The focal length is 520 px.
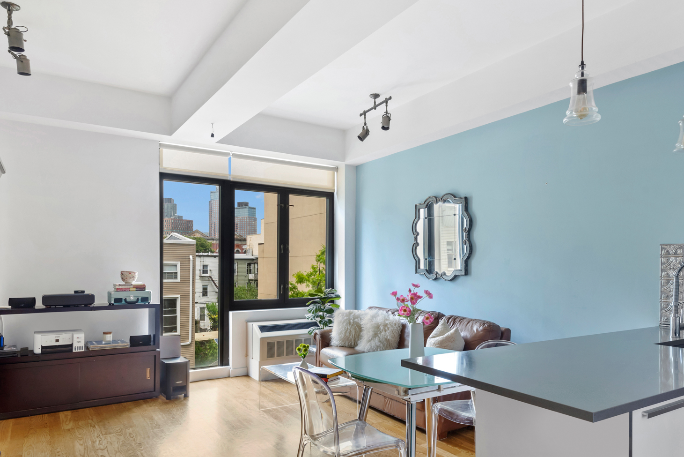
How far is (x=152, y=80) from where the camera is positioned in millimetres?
4759

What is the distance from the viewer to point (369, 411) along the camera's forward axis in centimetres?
443

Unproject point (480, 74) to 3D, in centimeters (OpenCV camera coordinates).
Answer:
(112, -122, 418)

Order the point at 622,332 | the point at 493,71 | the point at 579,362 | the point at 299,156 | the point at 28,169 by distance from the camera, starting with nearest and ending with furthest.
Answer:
the point at 579,362
the point at 622,332
the point at 493,71
the point at 28,169
the point at 299,156

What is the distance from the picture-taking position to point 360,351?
4.85m

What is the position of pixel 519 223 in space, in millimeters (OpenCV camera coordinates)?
(1458, -39, 4124)

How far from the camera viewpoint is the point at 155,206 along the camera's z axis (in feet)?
17.9

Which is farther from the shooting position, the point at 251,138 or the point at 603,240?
the point at 251,138

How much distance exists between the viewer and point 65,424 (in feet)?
13.7

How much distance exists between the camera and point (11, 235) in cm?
483

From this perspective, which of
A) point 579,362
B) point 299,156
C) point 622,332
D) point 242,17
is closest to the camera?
point 579,362

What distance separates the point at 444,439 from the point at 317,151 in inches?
140

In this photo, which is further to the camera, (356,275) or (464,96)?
(356,275)

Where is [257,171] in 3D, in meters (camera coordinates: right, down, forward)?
(-0.95, -0.64, 6.14)

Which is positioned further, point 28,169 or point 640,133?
point 28,169

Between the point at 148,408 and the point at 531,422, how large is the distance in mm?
3857

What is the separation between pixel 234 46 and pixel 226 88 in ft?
1.14

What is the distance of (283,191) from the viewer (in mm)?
6337

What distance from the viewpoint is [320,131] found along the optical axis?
20.0ft

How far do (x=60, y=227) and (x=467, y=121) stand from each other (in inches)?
150

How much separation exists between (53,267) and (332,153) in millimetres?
3060

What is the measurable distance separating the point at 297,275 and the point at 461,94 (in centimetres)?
302

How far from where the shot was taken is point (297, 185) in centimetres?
638
